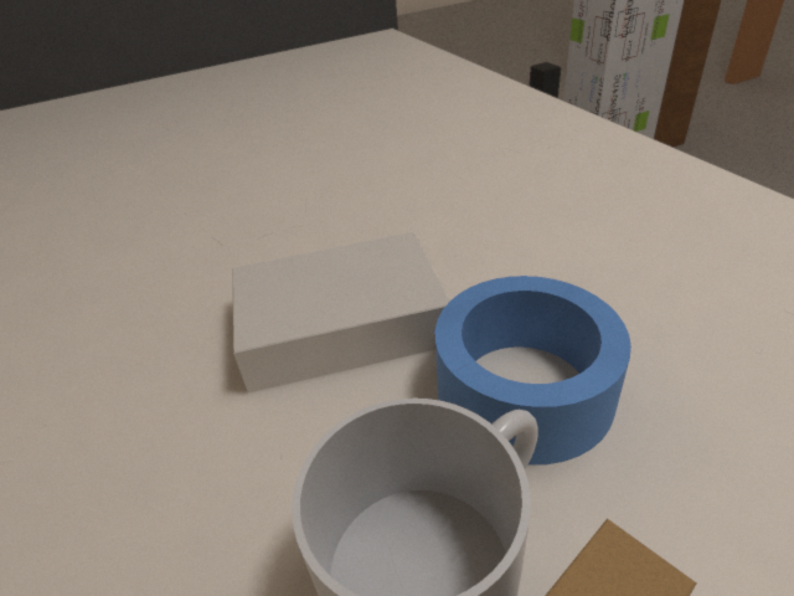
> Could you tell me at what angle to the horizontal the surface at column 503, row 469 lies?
90 deg
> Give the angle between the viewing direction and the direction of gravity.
51 deg
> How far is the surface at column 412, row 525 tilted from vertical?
90 deg
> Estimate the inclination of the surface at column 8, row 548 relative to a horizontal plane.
0 deg
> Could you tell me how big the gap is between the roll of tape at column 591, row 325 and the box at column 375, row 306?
5 mm
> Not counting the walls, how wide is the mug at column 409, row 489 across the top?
84 mm
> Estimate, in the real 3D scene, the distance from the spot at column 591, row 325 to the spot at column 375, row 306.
131 mm
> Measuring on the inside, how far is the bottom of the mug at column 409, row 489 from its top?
67 mm
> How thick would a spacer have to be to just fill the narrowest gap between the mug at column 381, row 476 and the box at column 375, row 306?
97 mm
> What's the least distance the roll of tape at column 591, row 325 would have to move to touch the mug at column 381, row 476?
7 mm
